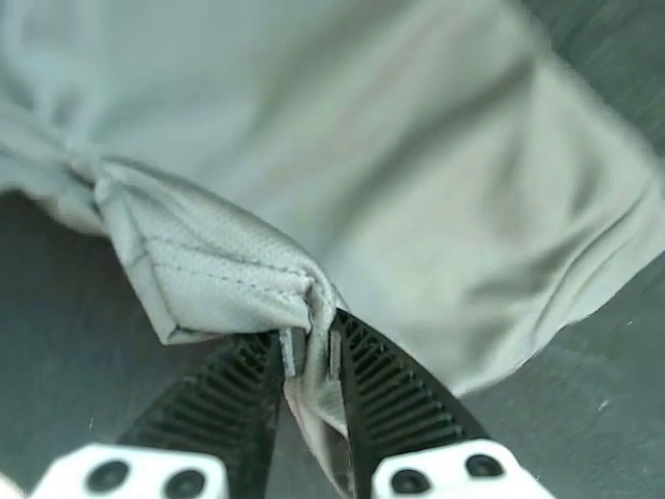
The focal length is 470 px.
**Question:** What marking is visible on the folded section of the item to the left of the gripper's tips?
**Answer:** Parallel lines of stitching run across the folded section.

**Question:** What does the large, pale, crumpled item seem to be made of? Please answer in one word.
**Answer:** Fabric

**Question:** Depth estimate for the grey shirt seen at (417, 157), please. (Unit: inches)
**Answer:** 5.7in.

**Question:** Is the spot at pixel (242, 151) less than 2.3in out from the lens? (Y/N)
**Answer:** N.

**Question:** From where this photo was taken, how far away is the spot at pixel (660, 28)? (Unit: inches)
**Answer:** 5.9in.

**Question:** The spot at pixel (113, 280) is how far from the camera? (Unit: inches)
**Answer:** 6.4in.

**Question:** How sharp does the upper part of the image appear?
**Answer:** The upper part of the image appears soft and blurred.

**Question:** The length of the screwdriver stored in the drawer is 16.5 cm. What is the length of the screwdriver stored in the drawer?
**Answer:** The screwdriver stored in the drawer is 16.5 cm long.

